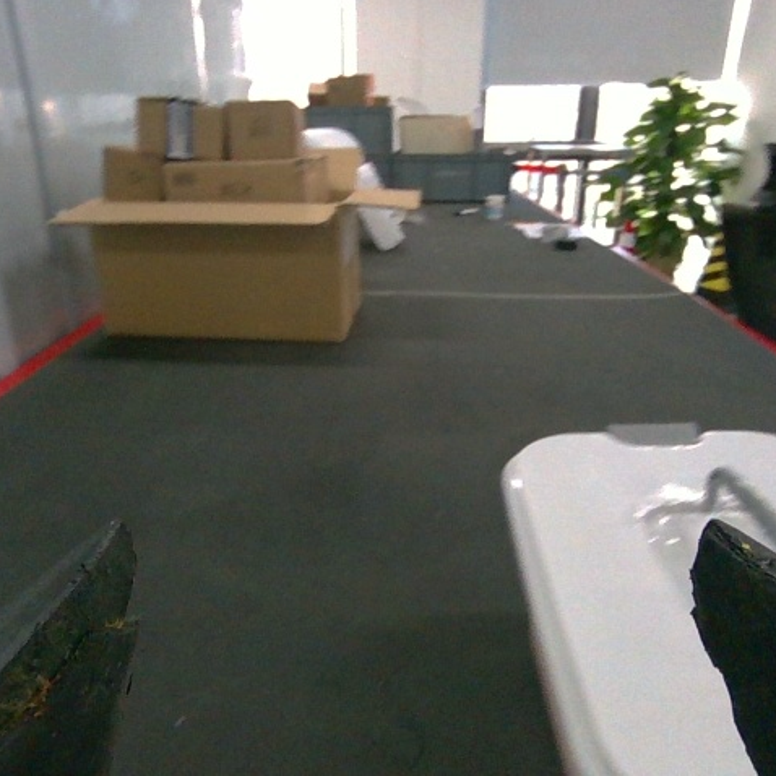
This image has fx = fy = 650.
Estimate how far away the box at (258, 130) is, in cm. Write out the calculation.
Real span ~ 13.3 cm
Endpoints: (228, 130), (302, 130)
Span in pixels = 302 - 228 = 74 px
Depth = focal length * real span / span in pixels = 650 * 13.3 / 74 = 116.8 cm
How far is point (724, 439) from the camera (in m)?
0.480
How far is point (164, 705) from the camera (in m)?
0.470
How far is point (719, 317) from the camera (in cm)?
126.7
